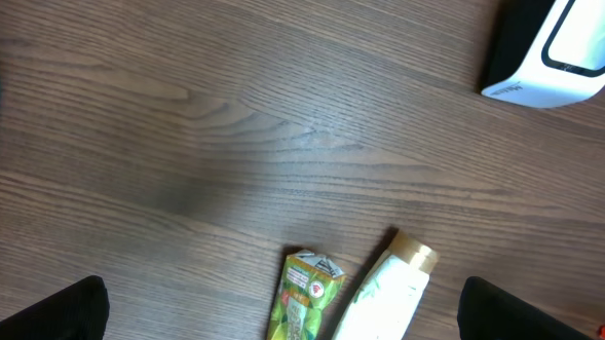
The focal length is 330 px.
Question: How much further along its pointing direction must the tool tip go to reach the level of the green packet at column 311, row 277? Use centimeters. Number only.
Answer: 17

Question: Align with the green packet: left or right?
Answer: right

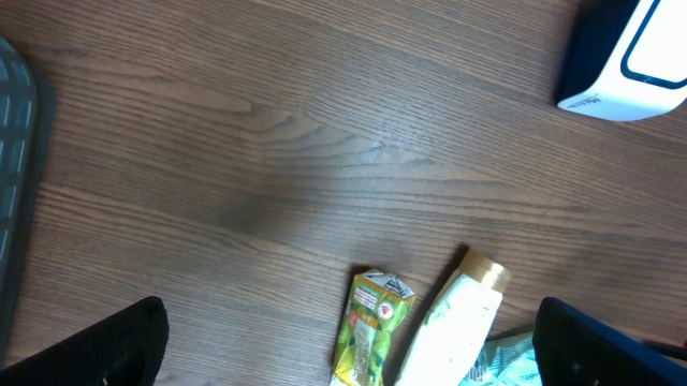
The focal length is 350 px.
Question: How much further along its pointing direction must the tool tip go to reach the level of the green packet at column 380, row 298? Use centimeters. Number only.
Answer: 17

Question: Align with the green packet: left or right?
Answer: right

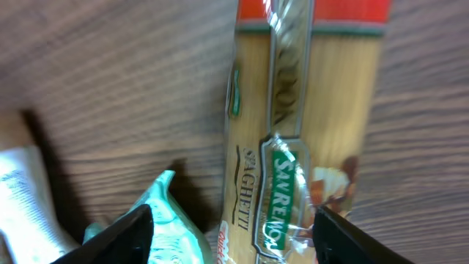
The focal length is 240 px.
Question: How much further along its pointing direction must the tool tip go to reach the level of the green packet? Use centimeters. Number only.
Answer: 4

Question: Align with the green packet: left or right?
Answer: left

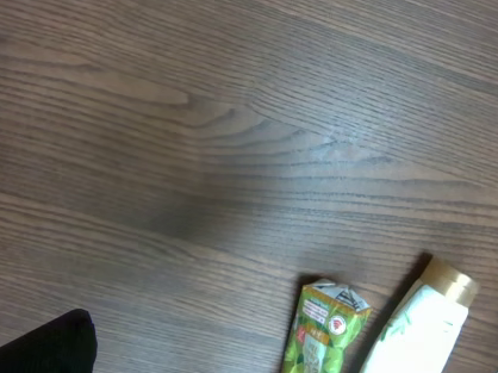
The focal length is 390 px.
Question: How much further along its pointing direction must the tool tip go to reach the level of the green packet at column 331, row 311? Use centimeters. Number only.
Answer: 17

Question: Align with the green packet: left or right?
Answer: right

